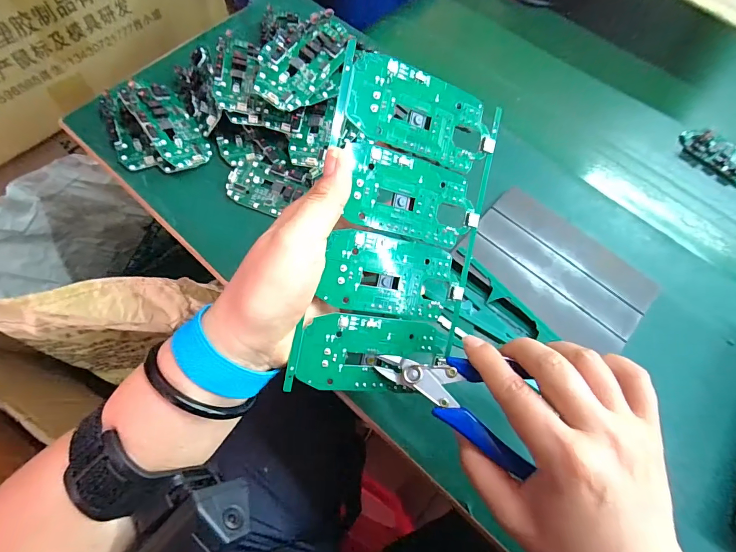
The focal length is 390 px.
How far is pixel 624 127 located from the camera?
41.7 centimetres

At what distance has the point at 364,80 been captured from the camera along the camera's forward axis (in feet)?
0.678

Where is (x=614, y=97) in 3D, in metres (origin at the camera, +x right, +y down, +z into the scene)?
(0.276, -0.200, 0.431)

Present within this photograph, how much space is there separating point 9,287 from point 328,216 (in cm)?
59.6

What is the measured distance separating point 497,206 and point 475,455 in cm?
21.4

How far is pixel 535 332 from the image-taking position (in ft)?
0.999

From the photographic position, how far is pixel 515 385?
20.1cm

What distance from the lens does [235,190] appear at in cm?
34.6

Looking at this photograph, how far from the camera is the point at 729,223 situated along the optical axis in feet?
1.194

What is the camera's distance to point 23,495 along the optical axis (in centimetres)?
20.0

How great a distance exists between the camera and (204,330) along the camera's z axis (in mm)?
190

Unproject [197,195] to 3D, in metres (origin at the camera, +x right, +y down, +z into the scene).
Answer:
(-0.153, -0.072, 0.347)

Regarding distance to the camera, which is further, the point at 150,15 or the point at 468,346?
the point at 150,15

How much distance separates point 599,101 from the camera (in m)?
0.428

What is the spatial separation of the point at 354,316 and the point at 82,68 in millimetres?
525

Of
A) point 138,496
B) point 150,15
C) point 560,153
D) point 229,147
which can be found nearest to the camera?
point 138,496

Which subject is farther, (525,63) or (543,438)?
(525,63)

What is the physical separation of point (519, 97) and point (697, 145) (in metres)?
0.183

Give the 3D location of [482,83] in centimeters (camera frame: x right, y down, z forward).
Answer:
(12.9, -21.6, 43.2)

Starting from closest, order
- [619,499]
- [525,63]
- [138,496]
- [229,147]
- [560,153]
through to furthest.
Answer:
[619,499]
[138,496]
[229,147]
[560,153]
[525,63]

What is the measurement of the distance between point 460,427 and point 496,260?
0.154 m

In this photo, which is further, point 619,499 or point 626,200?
point 626,200

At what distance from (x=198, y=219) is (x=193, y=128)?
94 mm
